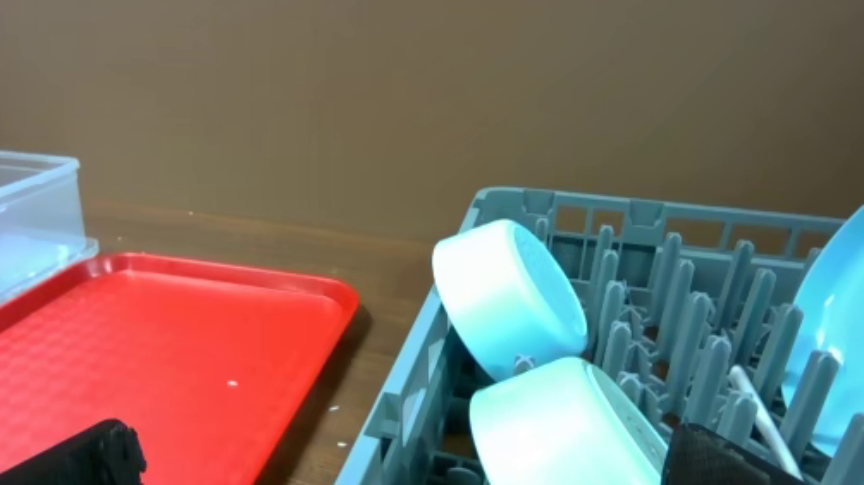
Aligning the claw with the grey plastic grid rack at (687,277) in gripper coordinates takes 20.8 cm right and 11.9 cm down.
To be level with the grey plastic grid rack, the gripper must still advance 29.0 cm.
